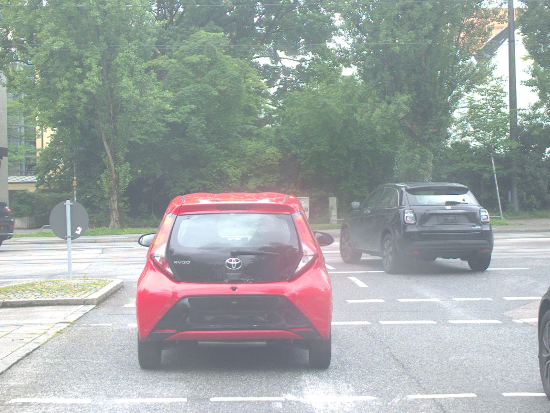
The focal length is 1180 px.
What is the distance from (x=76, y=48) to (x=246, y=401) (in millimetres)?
34113

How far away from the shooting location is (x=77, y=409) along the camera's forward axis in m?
8.16

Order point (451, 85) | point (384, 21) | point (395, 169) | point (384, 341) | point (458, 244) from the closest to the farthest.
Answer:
point (384, 341) < point (458, 244) < point (384, 21) < point (451, 85) < point (395, 169)

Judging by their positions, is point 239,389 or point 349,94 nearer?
point 239,389

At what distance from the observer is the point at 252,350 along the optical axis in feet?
30.9

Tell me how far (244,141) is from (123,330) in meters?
37.2

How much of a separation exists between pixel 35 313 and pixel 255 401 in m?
6.42

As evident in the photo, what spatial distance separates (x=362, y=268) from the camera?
21.3 meters

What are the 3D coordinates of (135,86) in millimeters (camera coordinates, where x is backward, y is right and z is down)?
(-41293, -4896, -4183)

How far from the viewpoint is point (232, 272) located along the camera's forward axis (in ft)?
29.9

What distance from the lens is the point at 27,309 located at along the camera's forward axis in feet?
48.8

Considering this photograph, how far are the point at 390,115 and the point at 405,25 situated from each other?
325 centimetres

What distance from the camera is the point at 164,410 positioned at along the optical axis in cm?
807

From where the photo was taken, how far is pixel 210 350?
31.0 feet

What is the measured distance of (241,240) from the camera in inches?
363

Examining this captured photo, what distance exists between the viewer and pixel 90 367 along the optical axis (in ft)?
32.5

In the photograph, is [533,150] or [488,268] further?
[533,150]

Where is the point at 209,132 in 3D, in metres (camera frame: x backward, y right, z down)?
(-47.96, -2.65, -2.99)

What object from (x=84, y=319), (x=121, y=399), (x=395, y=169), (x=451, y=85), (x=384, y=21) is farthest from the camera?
(x=395, y=169)

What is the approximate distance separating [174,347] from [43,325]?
421 centimetres

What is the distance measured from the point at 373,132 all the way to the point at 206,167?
720cm

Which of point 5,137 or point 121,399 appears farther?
point 5,137

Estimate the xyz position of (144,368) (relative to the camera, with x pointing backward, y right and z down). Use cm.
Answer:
(-929, -103, 127)
